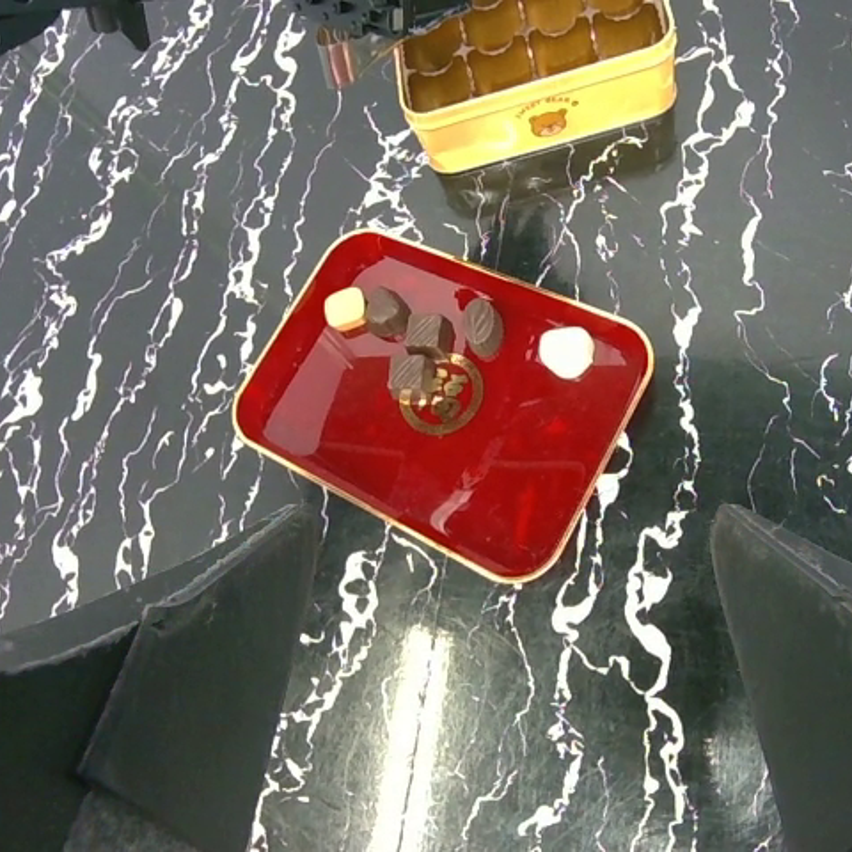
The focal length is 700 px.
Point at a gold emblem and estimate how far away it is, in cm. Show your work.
Location: (439, 412)
Edges: (414, 427), (476, 371)
Span in the image = sqrt((476 - 414)^2 + (427 - 371)^2) = 84 px
Physical span ≈ 5.2 cm
Distance = focal length * physical span / span in the image = 700 * 5.2 / 84 = 43.3 cm
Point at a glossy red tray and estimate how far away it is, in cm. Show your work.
Location: (487, 471)
Edges: (378, 514), (501, 275)
Span in the image = sqrt((501 - 378)^2 + (514 - 275)^2) = 269 px
Physical span ≈ 16.7 cm
Distance = focal length * physical span / span in the image = 700 * 16.7 / 269 = 43.5 cm
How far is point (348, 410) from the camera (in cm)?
45.2
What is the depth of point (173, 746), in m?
0.088
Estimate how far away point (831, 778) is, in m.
0.094
